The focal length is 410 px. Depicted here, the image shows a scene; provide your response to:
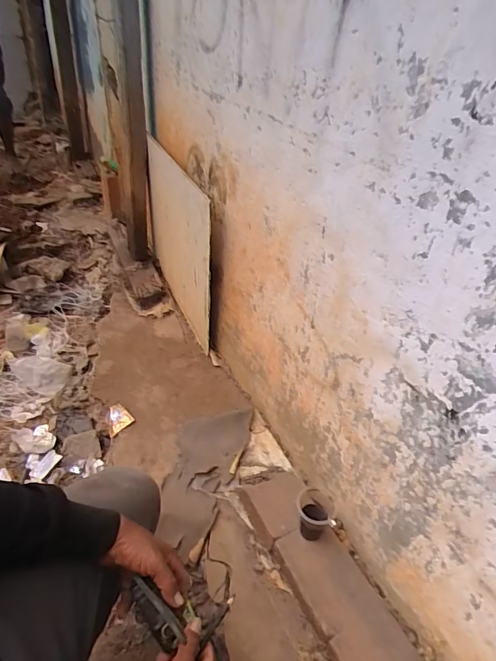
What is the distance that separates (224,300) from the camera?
115.7 cm

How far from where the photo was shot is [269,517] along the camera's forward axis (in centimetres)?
84.0

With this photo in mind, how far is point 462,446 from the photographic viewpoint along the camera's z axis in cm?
52.5

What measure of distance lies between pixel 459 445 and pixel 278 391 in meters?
0.49

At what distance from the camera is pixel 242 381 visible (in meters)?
1.20

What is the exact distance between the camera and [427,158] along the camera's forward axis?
47.7cm

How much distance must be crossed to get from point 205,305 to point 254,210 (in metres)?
0.41

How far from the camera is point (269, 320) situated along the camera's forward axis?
0.94 metres

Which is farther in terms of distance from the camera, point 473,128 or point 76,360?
point 76,360

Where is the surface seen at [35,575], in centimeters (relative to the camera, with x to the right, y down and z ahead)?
(-24.7, 28.6, 48.4)

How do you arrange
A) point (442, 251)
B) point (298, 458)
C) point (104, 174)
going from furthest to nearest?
point (104, 174)
point (298, 458)
point (442, 251)

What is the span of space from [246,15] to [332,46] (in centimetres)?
27.9

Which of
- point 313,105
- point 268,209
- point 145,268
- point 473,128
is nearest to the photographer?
point 473,128

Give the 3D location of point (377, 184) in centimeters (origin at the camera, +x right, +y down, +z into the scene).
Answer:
(17.3, -19.5, 55.2)

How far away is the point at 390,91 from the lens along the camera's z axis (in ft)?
1.65

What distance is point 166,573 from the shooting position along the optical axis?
52.7 cm

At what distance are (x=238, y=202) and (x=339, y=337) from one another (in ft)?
1.40

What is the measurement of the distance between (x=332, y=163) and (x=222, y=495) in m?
0.72

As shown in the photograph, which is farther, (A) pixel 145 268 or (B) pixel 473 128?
(A) pixel 145 268

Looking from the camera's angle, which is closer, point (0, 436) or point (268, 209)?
point (268, 209)

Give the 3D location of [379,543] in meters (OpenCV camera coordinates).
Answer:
(0.235, 0.382, 0.742)

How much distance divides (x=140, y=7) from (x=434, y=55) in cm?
127.9

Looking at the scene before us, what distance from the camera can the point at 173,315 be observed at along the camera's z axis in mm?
1509
